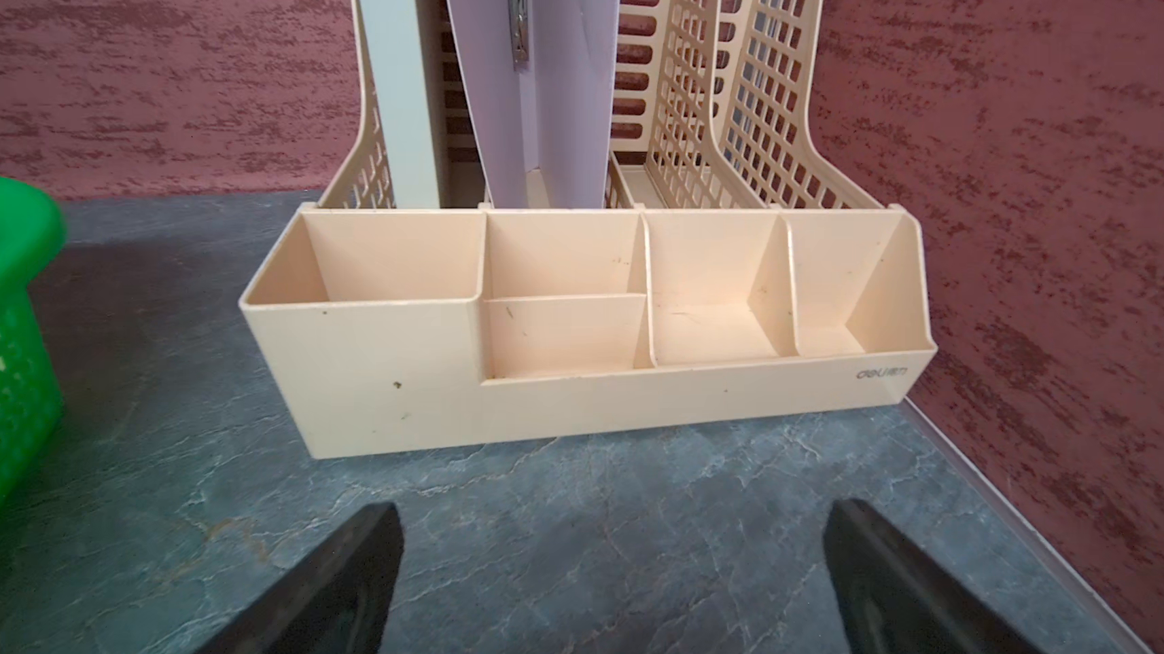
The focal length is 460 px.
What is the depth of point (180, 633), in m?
0.17
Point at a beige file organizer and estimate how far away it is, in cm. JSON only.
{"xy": [444, 326], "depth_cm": 18.1}
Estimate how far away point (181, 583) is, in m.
0.18
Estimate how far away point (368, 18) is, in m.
0.17
